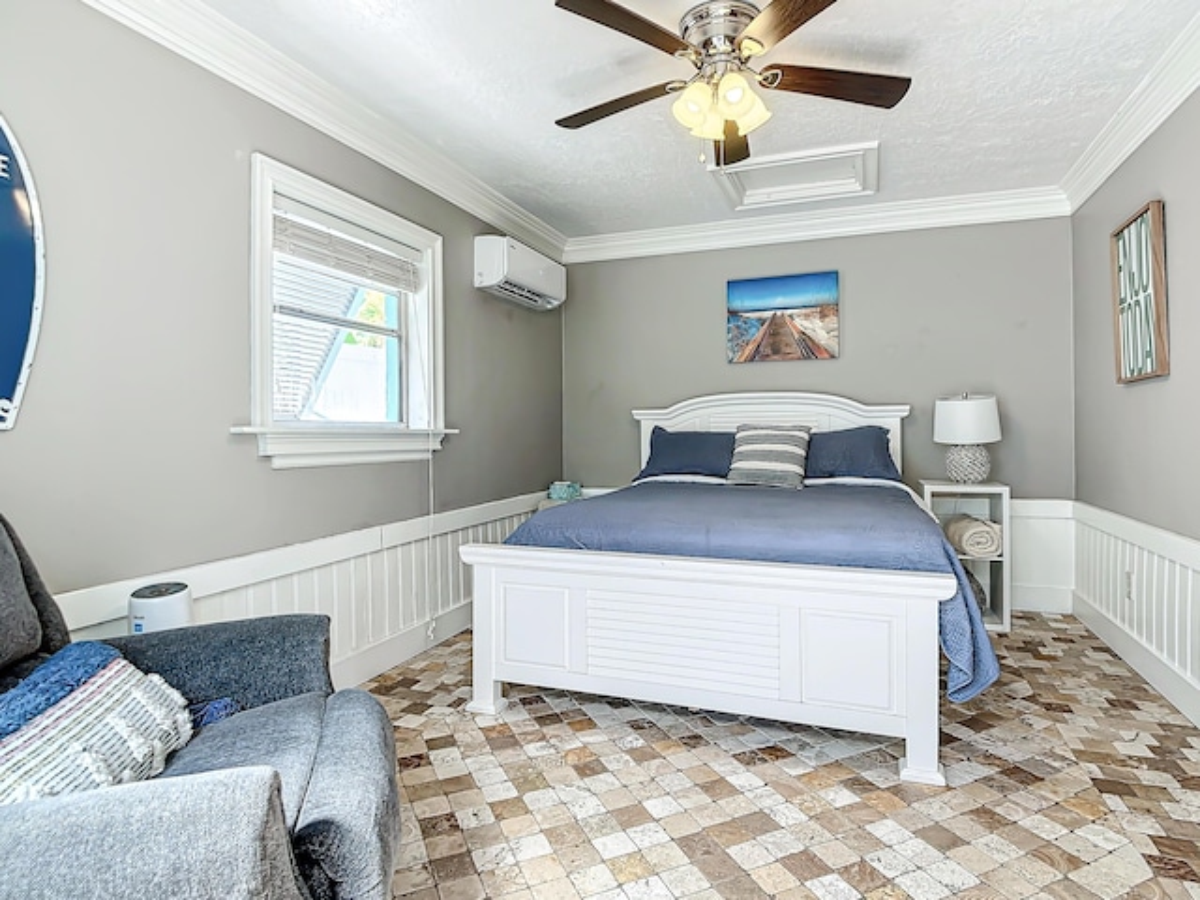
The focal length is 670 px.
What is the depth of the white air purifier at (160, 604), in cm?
186.3
